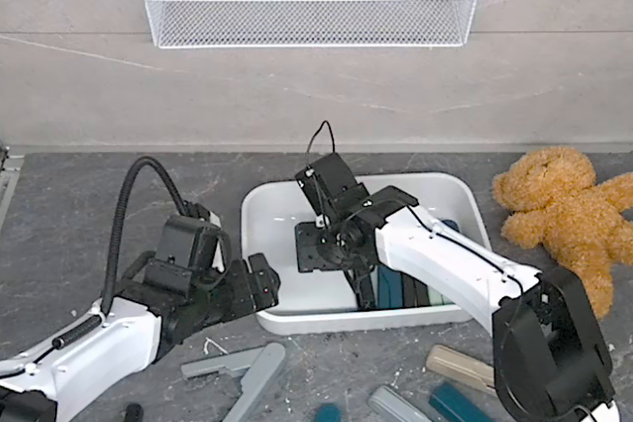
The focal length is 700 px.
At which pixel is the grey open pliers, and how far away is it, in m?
(262, 364), 0.953 m
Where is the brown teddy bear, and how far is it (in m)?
(556, 199), 1.070 m
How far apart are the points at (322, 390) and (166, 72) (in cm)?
56.6
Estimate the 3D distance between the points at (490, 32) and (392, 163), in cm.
27.0
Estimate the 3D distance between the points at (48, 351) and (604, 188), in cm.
86.1
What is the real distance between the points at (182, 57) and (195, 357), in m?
0.466
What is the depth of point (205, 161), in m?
1.225
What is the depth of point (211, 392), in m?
0.949
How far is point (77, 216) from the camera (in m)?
1.146
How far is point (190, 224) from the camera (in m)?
0.725
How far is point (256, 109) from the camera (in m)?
1.197
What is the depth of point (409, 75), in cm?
115.6
